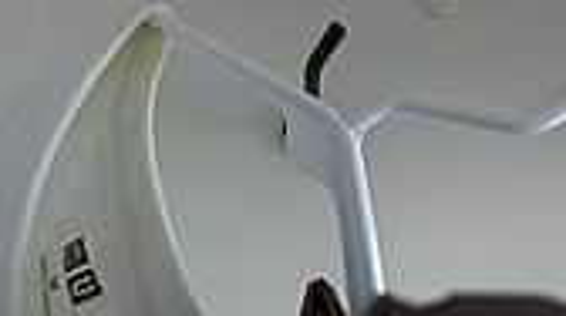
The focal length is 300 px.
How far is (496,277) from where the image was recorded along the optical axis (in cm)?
24.4

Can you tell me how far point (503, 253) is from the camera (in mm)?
254

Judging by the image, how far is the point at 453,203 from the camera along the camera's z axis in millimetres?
280

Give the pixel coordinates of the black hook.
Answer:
[325,52]

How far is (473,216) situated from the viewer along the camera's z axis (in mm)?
275

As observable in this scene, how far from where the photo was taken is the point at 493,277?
0.244 m

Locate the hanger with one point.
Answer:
[338,142]
